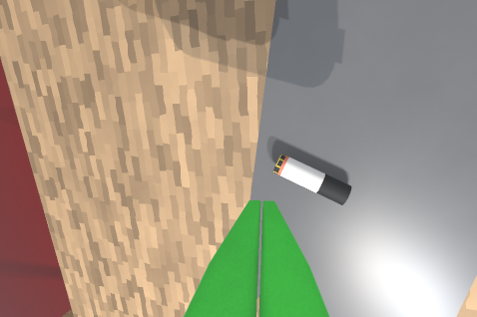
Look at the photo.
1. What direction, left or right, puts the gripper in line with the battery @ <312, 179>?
right
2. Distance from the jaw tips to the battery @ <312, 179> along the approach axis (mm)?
57
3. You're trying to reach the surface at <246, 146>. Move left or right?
left
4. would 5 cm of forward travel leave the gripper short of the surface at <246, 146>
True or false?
True.
